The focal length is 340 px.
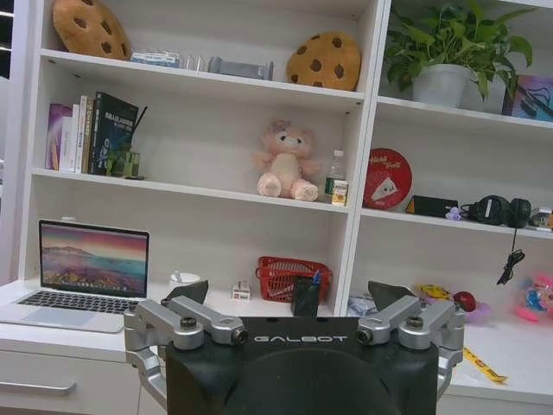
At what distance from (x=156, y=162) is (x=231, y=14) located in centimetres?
59.6

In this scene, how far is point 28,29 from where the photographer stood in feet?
3.878

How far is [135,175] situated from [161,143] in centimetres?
16.8

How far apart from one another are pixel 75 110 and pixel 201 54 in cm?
46.8

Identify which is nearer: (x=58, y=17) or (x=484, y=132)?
(x=58, y=17)

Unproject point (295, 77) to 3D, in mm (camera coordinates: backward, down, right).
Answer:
(-1147, -451, 72)

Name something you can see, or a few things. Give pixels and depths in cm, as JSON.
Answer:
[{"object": "laptop", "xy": [87, 269], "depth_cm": 94.0}]

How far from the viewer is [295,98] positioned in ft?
3.602

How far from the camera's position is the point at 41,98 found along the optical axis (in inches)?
39.08

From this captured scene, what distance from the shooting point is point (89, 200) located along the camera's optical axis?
1238 millimetres

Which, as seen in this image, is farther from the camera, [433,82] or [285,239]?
[285,239]

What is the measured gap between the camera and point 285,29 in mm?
1206

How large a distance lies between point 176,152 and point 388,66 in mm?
814

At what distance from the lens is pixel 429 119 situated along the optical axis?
113.6 centimetres

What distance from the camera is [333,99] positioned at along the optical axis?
3.474ft

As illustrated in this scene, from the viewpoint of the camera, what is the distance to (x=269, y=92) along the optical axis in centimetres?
105.3

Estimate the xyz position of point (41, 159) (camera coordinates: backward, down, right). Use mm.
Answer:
(-1022, -154, -713)
